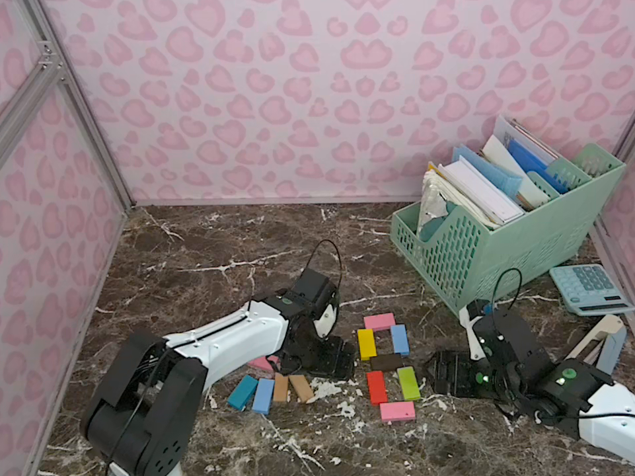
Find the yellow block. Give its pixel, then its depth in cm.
(369, 345), 97.3 cm
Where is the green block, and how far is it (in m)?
(411, 390), 0.908 m
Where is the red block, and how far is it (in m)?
(376, 380), 0.927 m
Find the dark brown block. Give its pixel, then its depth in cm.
(380, 361), 95.9 cm
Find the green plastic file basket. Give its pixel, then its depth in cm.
(472, 266), 89.6 cm
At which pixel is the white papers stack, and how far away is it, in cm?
(447, 183), 89.8 cm
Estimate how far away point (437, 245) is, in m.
0.977
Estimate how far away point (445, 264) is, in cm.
97.8
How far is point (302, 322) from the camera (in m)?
0.693
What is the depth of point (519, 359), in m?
0.622
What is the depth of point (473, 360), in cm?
74.2
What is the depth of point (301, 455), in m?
0.850
